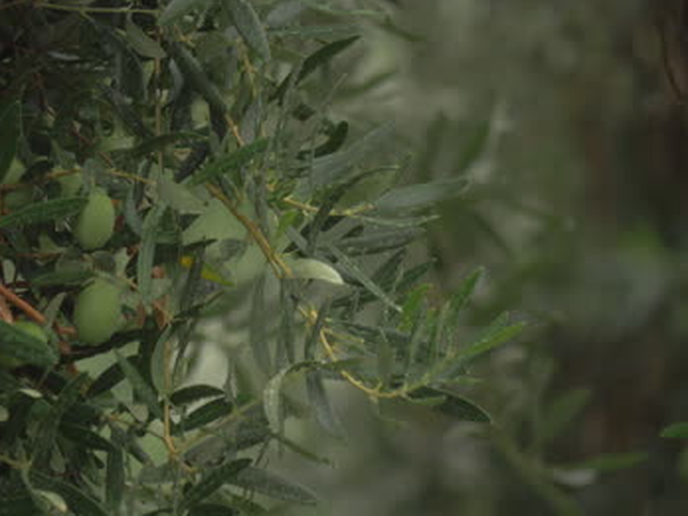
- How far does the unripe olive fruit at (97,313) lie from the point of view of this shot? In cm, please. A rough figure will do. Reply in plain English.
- About 72 cm from the camera.
